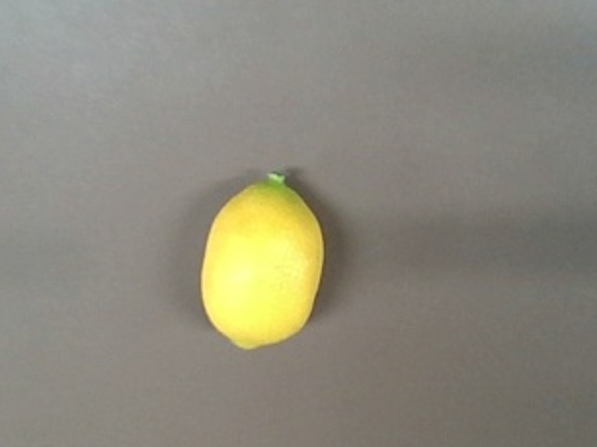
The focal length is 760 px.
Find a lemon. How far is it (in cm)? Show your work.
Pixel: (266, 243)
Opposite edges: (250, 347), (275, 175)
Apparent size = √((275 - 250)² + (347 - 175)²) = 174 px
Physical size ≈ 9.2 cm
Depth = focal length · physical size / apparent size = 760 · 9.2 / 174 = 40.2 cm
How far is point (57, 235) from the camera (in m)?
0.440
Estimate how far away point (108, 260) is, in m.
0.442
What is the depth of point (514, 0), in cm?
38.8
